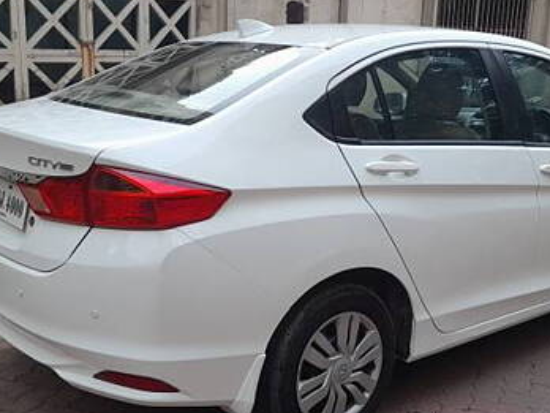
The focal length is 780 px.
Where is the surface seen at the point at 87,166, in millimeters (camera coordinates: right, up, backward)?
(-613, 129, -2554)

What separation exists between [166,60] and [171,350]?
1577mm

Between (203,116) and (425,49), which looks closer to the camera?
(203,116)

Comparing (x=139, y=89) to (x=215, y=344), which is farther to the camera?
(x=139, y=89)

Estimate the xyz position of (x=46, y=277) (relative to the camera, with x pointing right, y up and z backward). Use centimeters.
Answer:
(-78, -24, -267)

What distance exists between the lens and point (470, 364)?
3896 millimetres

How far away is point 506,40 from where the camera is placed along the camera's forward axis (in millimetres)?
3812

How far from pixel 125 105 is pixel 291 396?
1.31 m

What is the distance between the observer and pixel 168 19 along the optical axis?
9364mm

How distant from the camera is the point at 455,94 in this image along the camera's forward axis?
347cm

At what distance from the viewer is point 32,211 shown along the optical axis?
2.79m

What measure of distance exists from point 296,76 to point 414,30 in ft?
2.82

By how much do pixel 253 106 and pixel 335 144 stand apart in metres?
0.36

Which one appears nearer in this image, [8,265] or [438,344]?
[8,265]

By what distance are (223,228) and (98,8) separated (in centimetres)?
686

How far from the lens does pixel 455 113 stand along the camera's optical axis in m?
3.45

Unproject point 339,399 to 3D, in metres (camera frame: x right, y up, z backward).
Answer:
(0.25, -0.76, -3.05)

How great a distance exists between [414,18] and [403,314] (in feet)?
31.3

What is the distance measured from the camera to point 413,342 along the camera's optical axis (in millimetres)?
3283

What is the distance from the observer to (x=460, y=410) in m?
3.43

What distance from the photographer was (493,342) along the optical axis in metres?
4.18
